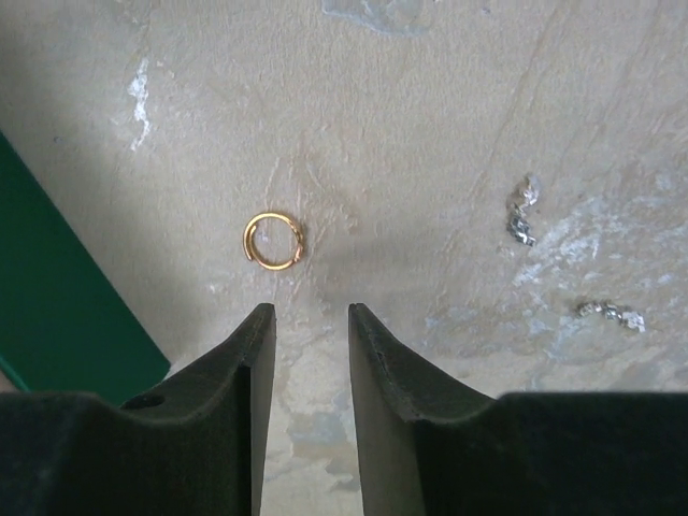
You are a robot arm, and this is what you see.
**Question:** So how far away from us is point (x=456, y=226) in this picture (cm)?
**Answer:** Maybe 16.5 centimetres.

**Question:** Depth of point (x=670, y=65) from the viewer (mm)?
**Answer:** 145 millimetres, roughly.

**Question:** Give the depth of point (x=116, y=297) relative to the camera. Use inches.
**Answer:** Somewhere near 7.0 inches.

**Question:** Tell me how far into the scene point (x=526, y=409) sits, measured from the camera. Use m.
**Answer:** About 0.034 metres from the camera.

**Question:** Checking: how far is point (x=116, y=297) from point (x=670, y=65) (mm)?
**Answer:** 202 millimetres

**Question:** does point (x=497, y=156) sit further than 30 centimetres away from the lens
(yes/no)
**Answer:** no

